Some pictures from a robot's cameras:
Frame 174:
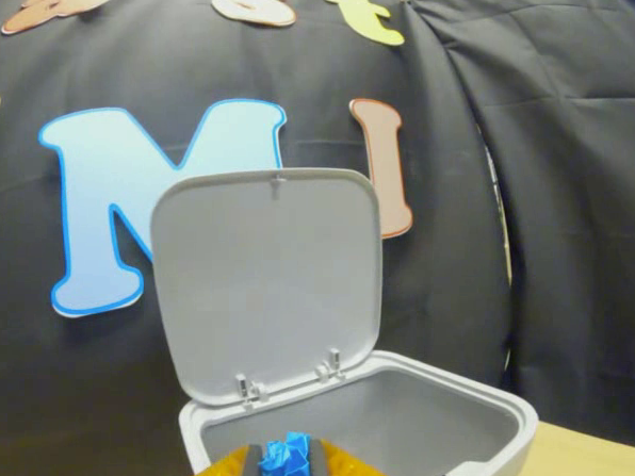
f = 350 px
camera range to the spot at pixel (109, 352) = 40.0 cm.
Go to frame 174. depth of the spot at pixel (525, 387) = 84.5 cm.
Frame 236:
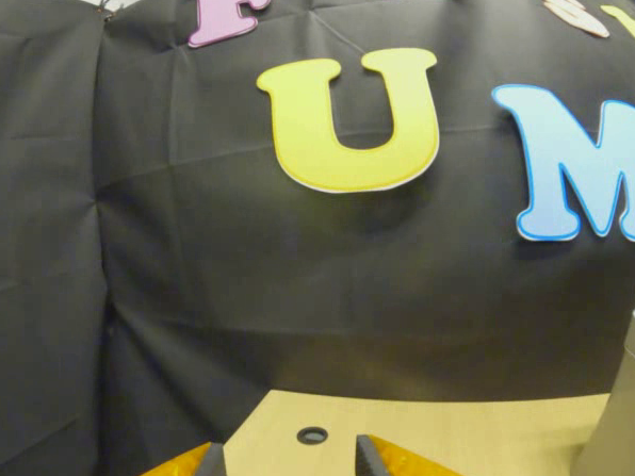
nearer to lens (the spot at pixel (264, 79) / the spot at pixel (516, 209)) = The spot at pixel (516, 209).
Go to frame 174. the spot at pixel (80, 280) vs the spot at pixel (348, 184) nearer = The spot at pixel (348, 184).
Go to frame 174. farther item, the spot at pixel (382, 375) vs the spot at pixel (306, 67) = The spot at pixel (306, 67).
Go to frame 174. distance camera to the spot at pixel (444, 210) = 83.7 cm.
